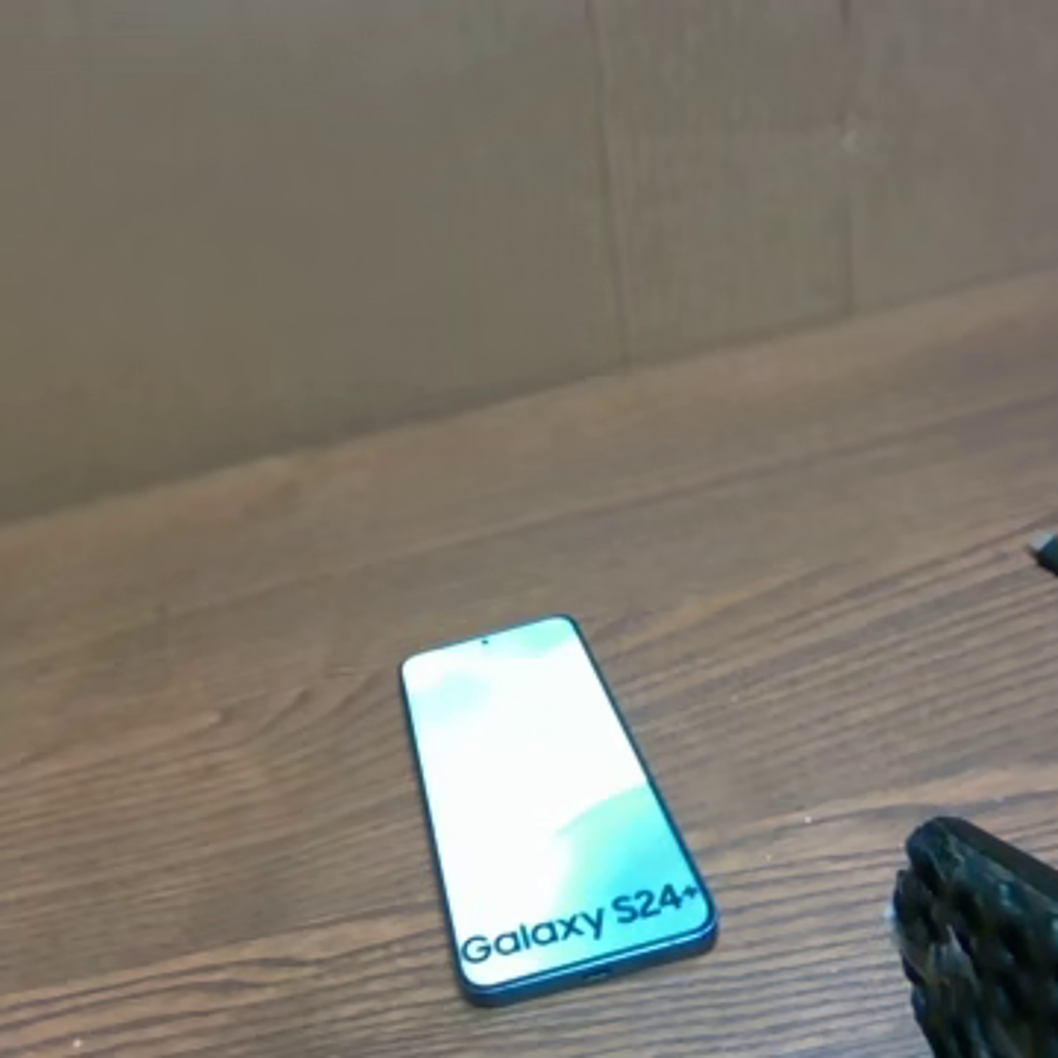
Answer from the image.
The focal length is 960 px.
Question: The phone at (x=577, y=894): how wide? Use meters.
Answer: about 0.075m

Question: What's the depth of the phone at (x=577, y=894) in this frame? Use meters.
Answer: about 0.284m

